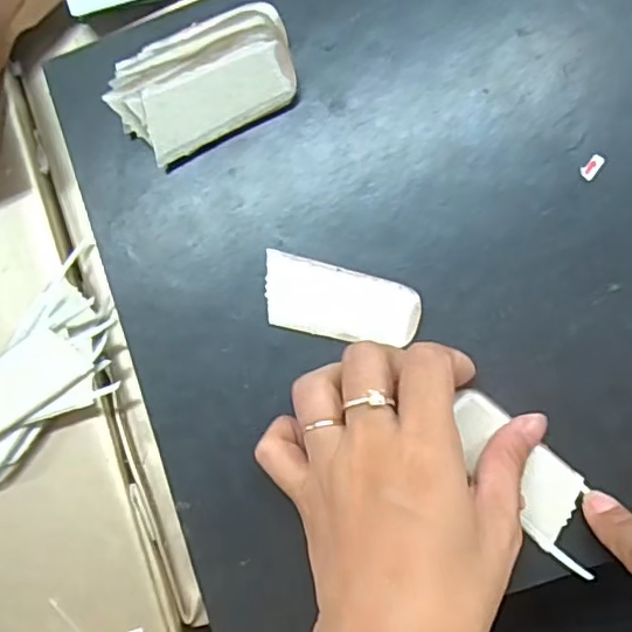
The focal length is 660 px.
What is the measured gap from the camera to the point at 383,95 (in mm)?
309

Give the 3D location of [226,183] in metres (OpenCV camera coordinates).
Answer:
(-0.042, -0.062, 0.314)

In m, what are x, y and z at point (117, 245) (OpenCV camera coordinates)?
(-0.094, -0.033, 0.315)

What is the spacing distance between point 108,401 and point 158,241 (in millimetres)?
84

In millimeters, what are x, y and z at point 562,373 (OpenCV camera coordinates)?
(107, 25, 288)

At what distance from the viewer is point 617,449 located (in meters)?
0.281

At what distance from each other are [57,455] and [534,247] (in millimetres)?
247

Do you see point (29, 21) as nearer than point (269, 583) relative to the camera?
No

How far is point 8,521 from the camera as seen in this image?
0.325 meters

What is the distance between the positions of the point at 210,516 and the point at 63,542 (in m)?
0.083

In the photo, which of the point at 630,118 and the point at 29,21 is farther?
the point at 29,21

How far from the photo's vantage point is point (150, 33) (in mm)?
334

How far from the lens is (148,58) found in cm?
30.5

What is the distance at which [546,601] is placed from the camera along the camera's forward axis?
0.358 m

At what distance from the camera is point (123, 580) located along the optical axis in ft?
1.026

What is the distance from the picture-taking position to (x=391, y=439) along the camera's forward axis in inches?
9.40

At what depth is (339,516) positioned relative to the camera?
0.793ft

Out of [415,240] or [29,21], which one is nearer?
[415,240]

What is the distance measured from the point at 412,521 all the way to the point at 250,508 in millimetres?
93

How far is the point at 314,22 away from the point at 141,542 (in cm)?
25.9

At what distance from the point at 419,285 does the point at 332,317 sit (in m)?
0.042
